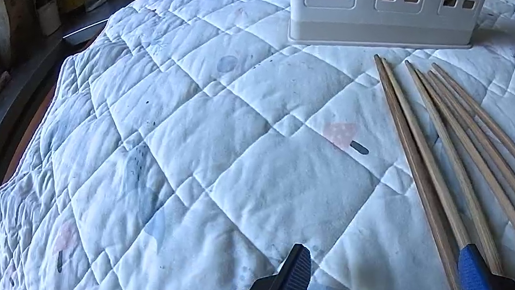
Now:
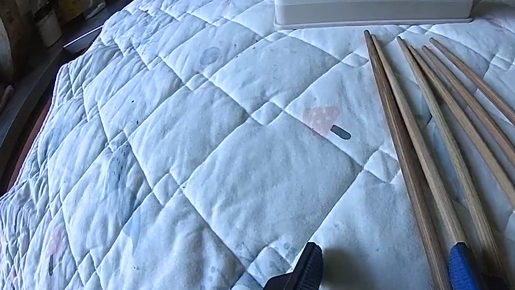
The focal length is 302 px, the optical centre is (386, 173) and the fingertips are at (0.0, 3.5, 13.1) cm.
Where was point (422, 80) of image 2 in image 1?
[429, 103]
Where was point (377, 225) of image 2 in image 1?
[396, 231]
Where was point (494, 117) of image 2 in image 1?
[491, 140]
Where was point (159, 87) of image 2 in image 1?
[176, 90]
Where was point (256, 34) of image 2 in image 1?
[271, 47]
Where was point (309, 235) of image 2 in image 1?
[335, 239]
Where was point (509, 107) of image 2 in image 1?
[504, 133]
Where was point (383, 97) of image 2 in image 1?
[395, 117]
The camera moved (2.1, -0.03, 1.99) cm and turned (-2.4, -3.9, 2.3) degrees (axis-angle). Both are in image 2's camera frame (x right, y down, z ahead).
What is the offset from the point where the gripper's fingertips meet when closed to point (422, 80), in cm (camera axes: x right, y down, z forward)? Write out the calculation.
In image 1: (429, 103)
Lens distortion: small
With the camera's turn undone = (429, 103) rotated by (2.4, 3.9, -2.3) degrees = (448, 86)
Disparity in x = 448 - 422 = 26 px
Pixels from centre = 448 - 386 = 62 px
Depth = (focal length * move right - pixels from centre * move ahead) / disparity = (302 * 2.1 - 62 * 1.99) / 26 = (634.2 - 123.38) / 26 = 510.82 / 26 = 19.6 cm
Right of the camera = (x - centre x) * depth / focal length = (422 - 386) * 19.6 / 302 = 2.3 cm
Down from the camera = (y - centre y) * depth / focal length = (80 - 173) * 19.6 / 302 = -6.0 cm
From the fingertips = (right, down, depth) - fingertips = (2.3, -6.0, 19.6) - (0.0, 3.5, 13.1) = (2.3, -9.5, 6.5) cm
Is that point where the fingertips would close? no
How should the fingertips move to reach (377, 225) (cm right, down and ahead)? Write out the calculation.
In image 1: (396, 231)
Lens distortion: small
With the camera's turn undone = (396, 231) rotated by (2.4, 3.9, -2.3) degrees = (419, 217)
Disparity in x = 419 - 377 = 42 px
Pixels from centre = 419 - 386 = 33 px
Depth = (focal length * move right - pixels from centre * move ahead) / disparity = (302 * 2.1 - 33 * 1.99) / 42 = (634.2 - 65.67) / 42 = 568.53 / 42 = 13.5 cm
Right of the camera = (x - centre x) * depth / focal length = (377 - 386) * 13.5 / 302 = -0.4 cm
Down from the camera = (y - centre y) * depth / focal length = (225 - 173) * 13.5 / 302 = 2.3 cm
From the fingertips = (right, down, depth) - fingertips = (-0.4, 2.3, 13.5) - (0.0, 3.5, 13.1) = (-0.4, -1.2, 0.4) cm
Is that point where the fingertips would close? maybe
